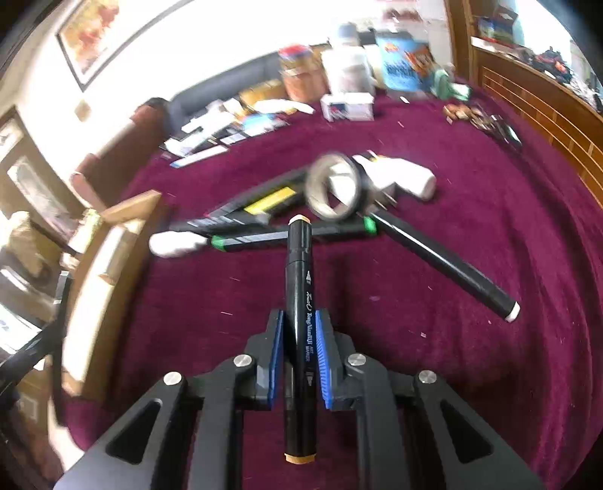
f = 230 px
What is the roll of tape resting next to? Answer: Several markers
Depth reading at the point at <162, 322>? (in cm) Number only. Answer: 19.1
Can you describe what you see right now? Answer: A gripper holds a black marker above a table with a dark purple-red cloth, where more markers, a roll of tape, a wooden tray and various containers are spread out.
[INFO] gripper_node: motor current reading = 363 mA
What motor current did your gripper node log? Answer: The logged motor current was 363 mA.
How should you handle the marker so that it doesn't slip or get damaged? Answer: Hold it around the middle of its barrel with a firm but gentle grip.
